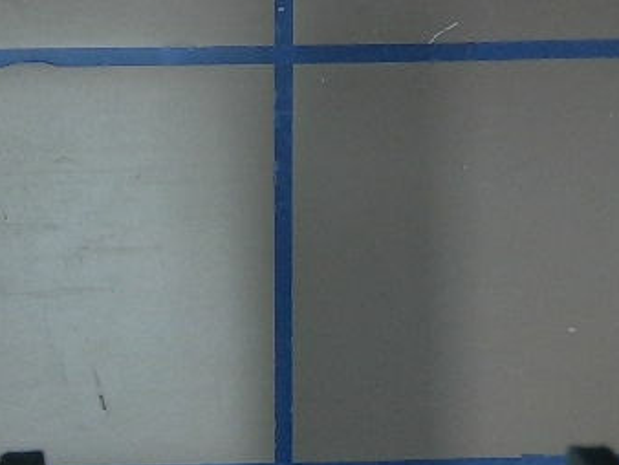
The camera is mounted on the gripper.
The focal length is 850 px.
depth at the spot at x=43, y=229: 45.3 cm.
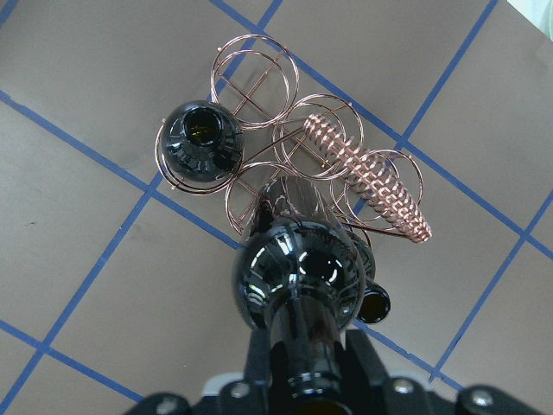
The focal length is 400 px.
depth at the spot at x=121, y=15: 47.6 cm.
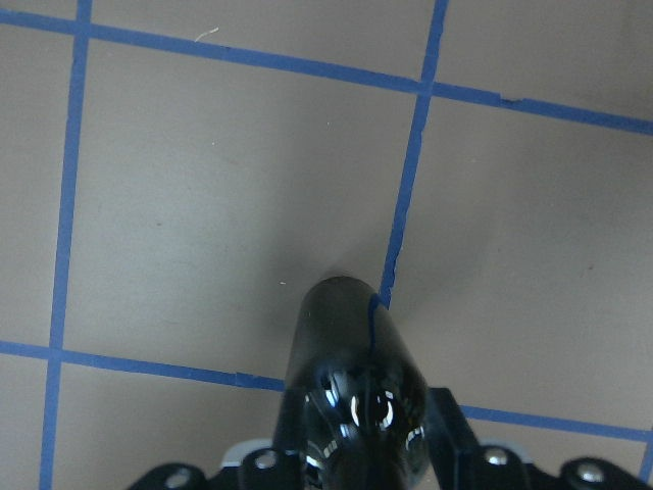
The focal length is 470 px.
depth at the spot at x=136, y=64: 32.8 cm.
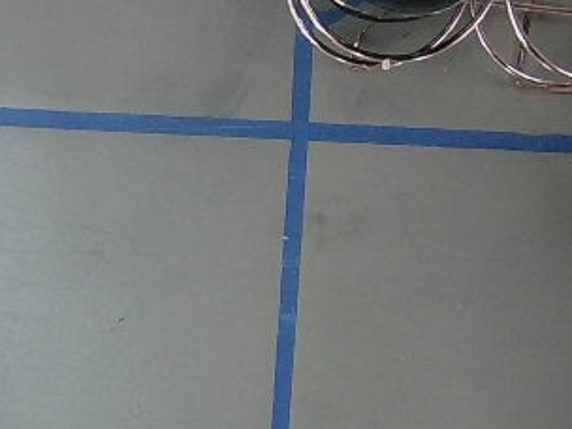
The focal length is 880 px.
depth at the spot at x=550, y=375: 49.4 cm.
